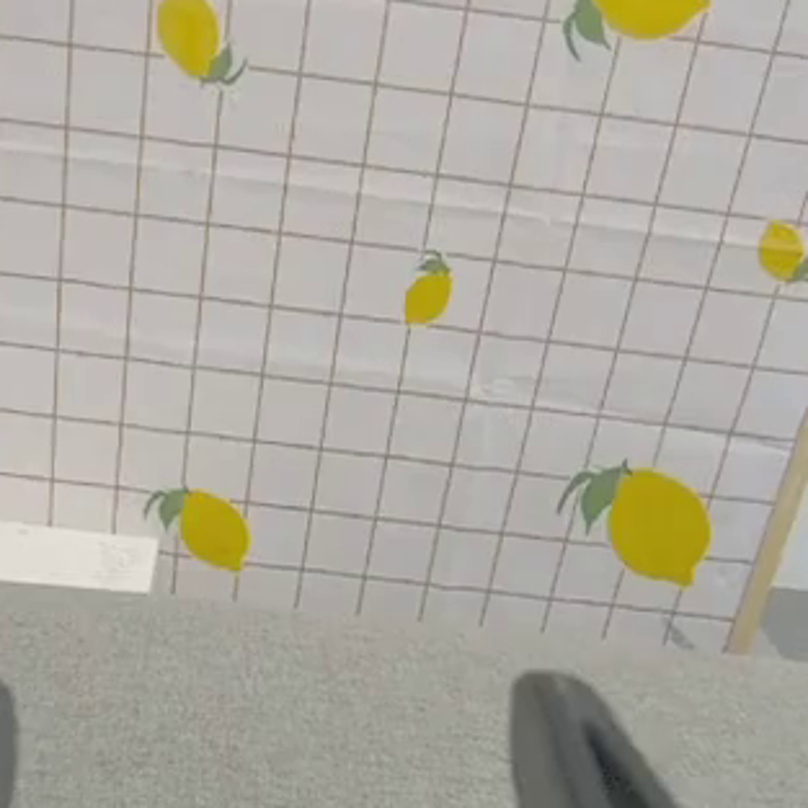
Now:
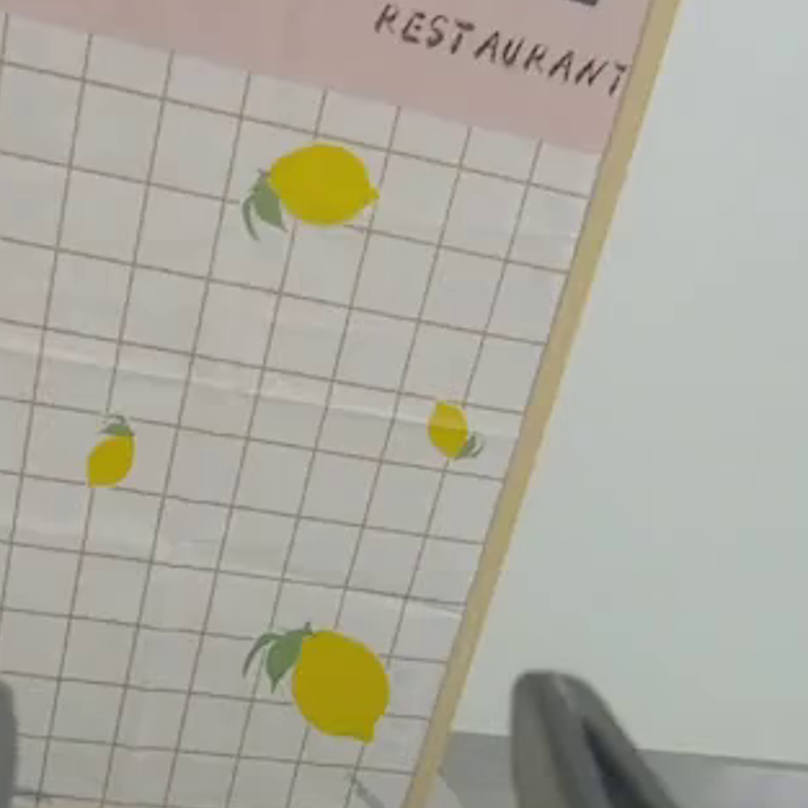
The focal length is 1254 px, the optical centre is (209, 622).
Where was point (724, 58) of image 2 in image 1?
out of view
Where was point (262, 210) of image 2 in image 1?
[584, 28]
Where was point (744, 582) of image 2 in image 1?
out of view
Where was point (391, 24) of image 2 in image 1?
out of view
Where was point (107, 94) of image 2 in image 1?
out of view
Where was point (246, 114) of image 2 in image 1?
out of view
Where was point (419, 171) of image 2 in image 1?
out of view
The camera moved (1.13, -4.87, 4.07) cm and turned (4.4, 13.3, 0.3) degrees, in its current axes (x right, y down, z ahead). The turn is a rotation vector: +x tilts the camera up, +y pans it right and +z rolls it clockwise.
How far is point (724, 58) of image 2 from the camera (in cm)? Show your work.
In image 1: out of view, so can't triangulate
Estimated depth ≈ 93.6 cm
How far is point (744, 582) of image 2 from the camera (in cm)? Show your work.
In image 1: out of view, so can't triangulate
Estimated depth ≈ 114.8 cm
